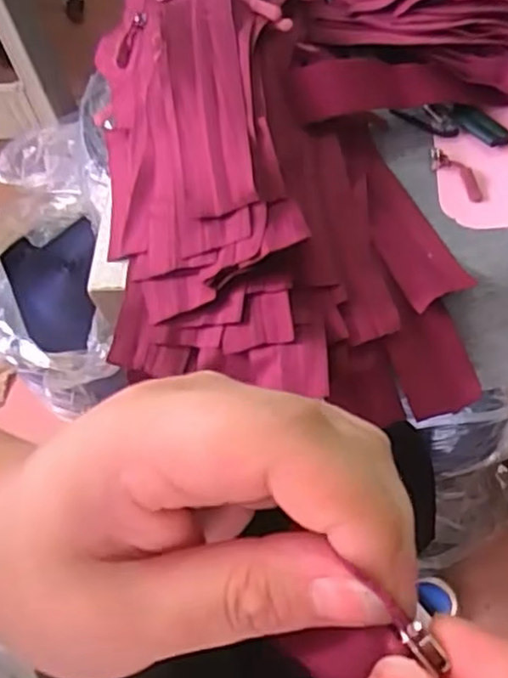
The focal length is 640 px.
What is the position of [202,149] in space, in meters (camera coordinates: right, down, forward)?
(-0.022, -0.106, 0.369)

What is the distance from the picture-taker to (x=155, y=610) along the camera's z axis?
154 mm

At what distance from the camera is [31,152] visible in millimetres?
1157

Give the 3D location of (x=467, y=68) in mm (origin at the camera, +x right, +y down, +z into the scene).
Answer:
(146, -181, 400)

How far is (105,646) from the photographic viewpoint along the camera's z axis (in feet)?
0.51

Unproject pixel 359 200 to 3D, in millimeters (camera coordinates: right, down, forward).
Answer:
(68, -83, 376)

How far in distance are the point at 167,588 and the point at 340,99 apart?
0.32 meters

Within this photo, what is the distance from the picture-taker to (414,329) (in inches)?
13.14

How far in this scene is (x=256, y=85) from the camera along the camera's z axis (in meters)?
0.38

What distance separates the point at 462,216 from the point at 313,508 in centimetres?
28.8

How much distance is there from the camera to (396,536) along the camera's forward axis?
5.28 inches

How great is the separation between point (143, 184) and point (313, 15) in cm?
20.8

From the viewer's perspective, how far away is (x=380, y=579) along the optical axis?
0.423ft

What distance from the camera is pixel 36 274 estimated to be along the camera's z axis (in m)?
1.06

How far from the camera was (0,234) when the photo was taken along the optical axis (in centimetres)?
107.6
